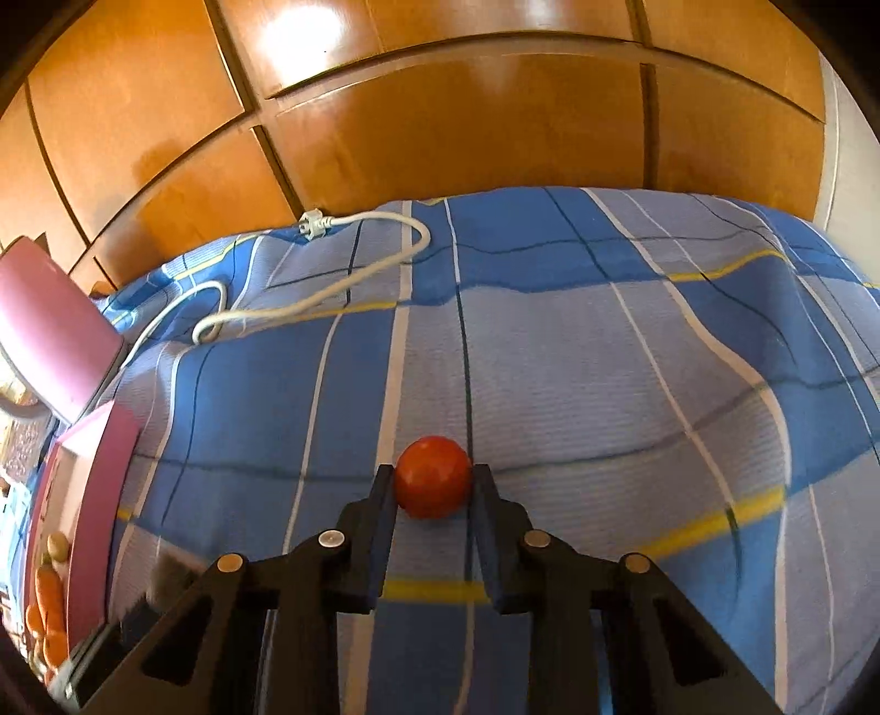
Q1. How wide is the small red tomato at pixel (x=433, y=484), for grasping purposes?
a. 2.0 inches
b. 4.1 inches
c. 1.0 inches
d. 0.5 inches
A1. c.

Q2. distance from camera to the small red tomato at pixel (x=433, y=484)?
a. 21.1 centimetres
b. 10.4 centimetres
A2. b.

